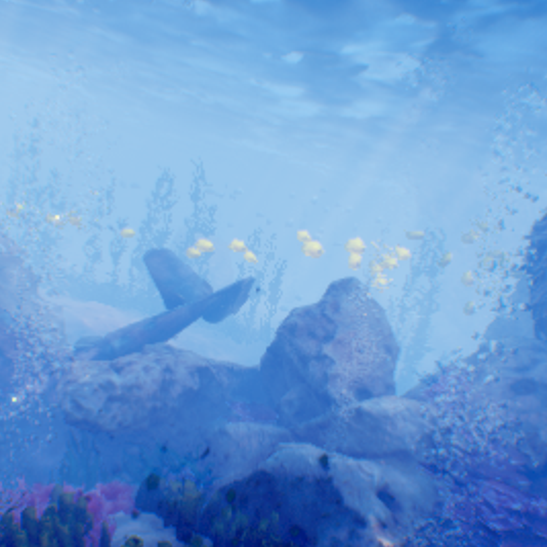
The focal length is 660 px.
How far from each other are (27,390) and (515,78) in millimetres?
18758

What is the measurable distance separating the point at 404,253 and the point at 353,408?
13.2 meters

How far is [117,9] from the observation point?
26397 millimetres

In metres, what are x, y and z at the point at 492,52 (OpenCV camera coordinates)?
(6.78, -6.84, 20.97)

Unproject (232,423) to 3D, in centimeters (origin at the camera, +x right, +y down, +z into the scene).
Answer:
(-85, 303, 1305)

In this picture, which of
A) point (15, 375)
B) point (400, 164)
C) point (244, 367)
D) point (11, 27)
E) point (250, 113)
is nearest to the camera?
point (15, 375)

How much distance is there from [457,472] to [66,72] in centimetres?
4219

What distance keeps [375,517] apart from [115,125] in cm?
7063

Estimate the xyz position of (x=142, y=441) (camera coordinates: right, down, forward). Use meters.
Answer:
(-2.74, 3.51, 13.38)

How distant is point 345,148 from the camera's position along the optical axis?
48442mm

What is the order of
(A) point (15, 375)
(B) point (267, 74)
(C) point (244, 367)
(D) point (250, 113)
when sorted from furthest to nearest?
(D) point (250, 113)
(B) point (267, 74)
(C) point (244, 367)
(A) point (15, 375)

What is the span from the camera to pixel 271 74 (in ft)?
102

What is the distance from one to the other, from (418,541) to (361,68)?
21087 mm

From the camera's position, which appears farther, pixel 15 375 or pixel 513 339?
pixel 513 339

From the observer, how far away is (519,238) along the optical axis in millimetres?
45157

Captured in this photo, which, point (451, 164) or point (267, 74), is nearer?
point (267, 74)

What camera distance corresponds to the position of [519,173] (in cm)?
4099

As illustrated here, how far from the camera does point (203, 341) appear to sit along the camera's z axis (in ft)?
99.6

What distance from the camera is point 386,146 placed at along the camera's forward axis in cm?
4318

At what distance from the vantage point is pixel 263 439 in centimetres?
1270

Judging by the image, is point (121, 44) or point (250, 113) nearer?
point (121, 44)

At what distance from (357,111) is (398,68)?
9.50 meters

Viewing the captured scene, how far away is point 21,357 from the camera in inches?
564
